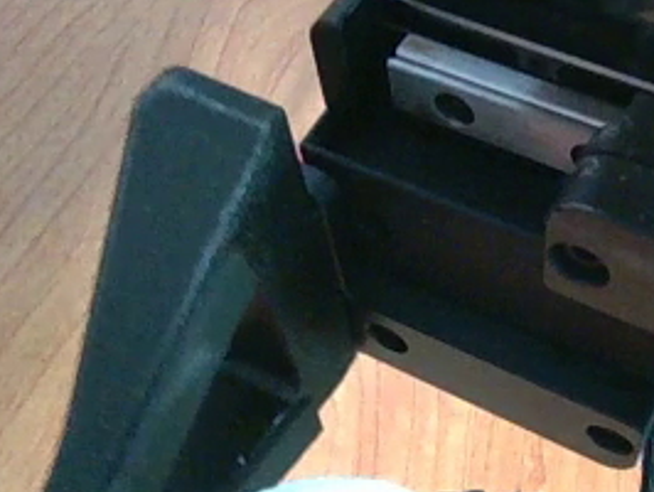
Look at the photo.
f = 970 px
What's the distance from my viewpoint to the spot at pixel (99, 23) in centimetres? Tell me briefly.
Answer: 27.6 centimetres or so.
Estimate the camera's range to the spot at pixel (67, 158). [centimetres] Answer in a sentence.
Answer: I'd say 25.2 centimetres.
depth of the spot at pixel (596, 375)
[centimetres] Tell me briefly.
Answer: 14.1 centimetres or so.
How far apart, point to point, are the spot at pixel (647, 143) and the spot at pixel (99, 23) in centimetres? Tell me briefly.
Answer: Just about 20.3 centimetres.
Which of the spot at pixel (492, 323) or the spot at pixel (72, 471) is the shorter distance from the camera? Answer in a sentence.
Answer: It looks like the spot at pixel (72, 471) is nearer.
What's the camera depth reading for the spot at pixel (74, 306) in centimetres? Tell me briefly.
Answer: Roughly 23.7 centimetres from the viewpoint.
